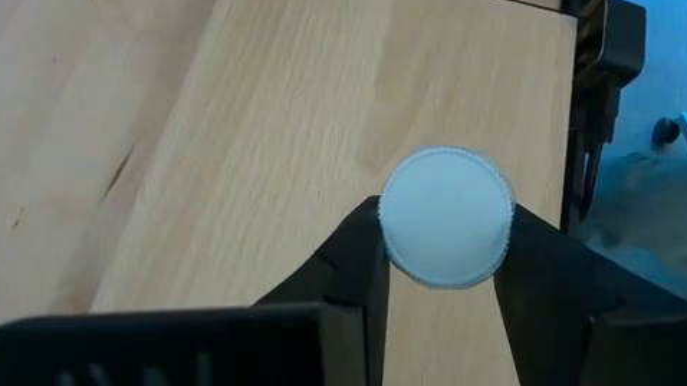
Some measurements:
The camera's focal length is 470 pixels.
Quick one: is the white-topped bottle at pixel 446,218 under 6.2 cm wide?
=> yes
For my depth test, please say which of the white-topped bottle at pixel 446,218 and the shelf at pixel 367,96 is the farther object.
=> shelf
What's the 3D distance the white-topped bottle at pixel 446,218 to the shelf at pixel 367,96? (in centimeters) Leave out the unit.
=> 15.6
